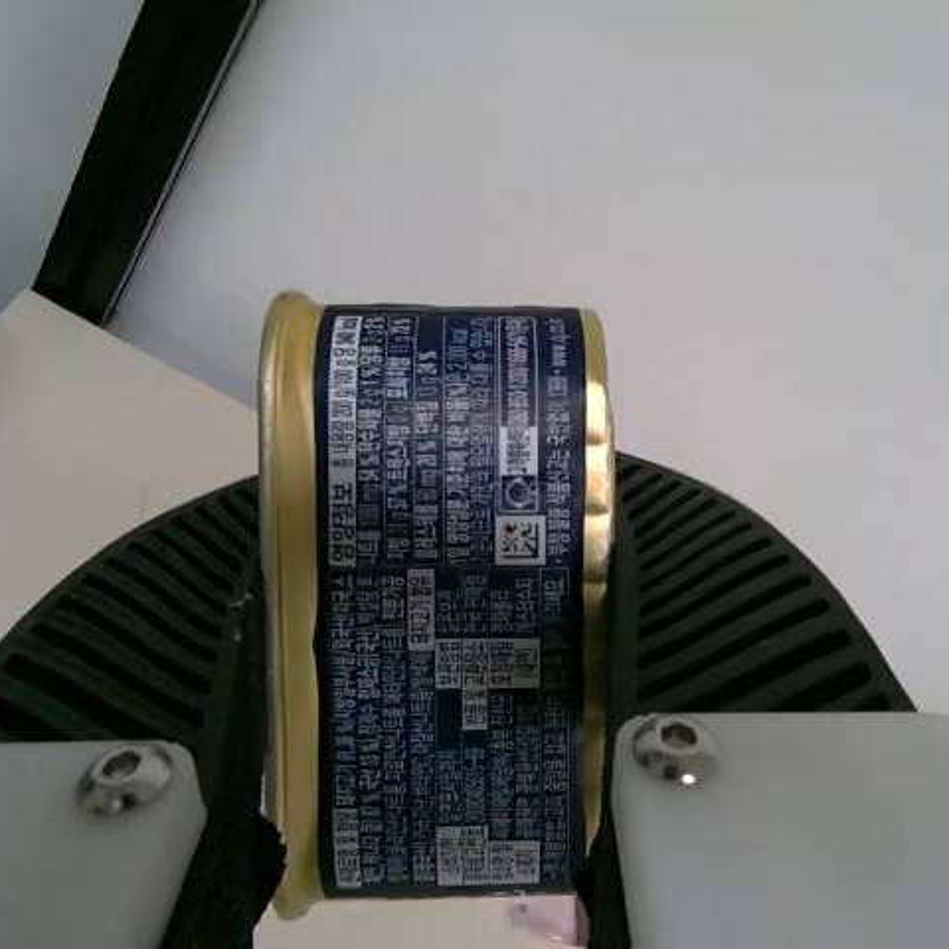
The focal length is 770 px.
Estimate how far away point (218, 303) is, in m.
0.483
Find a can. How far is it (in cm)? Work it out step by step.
Pixel: (437, 449)
Edge pixels: (434, 307), (444, 894)
Apparent span = sqrt((444 - 434)^2 + (894 - 307)^2) = 587 px
Physical span ≈ 8.2 cm
Depth = focal length * physical span / apparent span = 770 * 8.2 / 587 = 10.8 cm
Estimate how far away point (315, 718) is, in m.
0.104
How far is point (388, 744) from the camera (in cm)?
10.5
